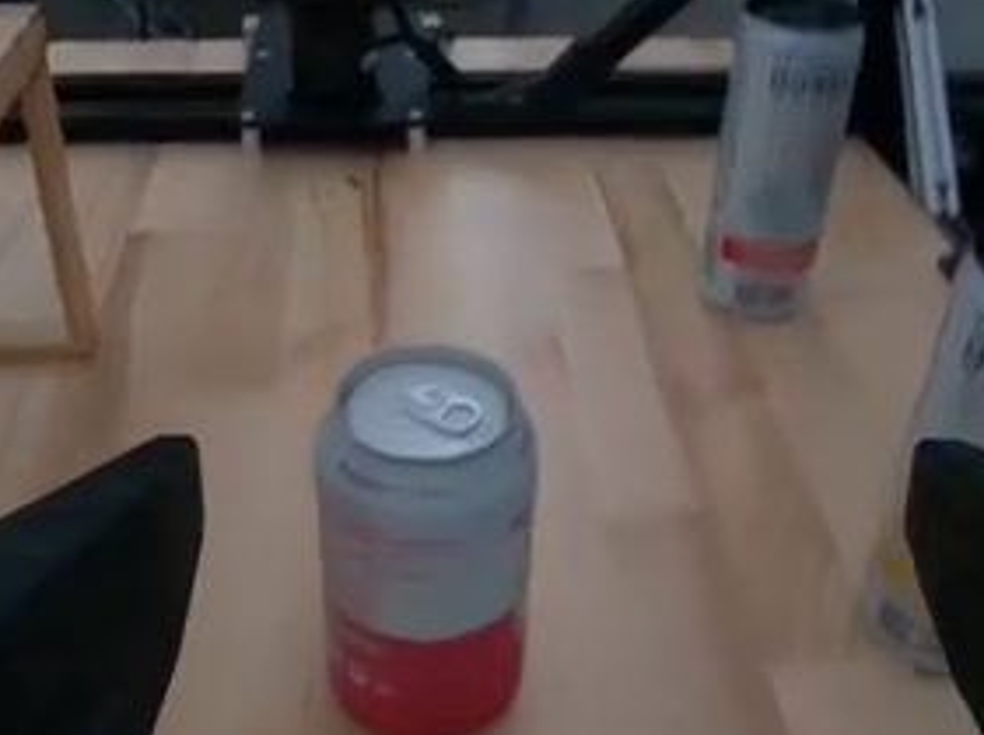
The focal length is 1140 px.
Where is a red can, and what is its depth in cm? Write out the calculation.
Location: (421, 537)
Opposite edges: (320, 546), (530, 546)
Span in the image = 530 - 320 = 210 px
Physical span ≈ 6.1 cm
Depth = focal length · physical span / span in the image = 1140 · 6.1 / 210 = 33.1 cm
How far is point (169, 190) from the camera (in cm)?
69.6
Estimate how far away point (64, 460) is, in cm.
48.7
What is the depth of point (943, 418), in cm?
35.6
